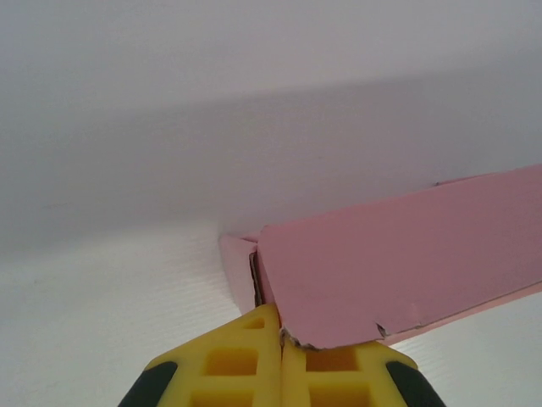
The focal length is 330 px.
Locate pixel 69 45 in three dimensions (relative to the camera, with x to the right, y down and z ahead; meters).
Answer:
(-0.104, -0.082, 0.171)

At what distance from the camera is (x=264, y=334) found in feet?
0.243

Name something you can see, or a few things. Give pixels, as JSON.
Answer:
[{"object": "top panel", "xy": [398, 267]}]

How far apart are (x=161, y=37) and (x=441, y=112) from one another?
0.181m

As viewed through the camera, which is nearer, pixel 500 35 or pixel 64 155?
pixel 64 155

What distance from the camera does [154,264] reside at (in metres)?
0.177

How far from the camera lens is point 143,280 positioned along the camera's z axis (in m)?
0.176

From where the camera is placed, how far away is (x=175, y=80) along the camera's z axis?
183 millimetres

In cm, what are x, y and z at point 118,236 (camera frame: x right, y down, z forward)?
(-7.8, 1.7, 17.3)

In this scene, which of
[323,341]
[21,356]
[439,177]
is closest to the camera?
[323,341]

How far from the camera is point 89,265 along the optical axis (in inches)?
6.69

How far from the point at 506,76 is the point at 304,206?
0.577 ft

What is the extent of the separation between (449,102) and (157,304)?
222 millimetres

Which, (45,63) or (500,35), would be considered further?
(500,35)

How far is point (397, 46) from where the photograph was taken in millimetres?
213

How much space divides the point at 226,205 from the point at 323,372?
134 millimetres

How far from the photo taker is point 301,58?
19.9 centimetres

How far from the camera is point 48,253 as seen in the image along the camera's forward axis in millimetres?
166
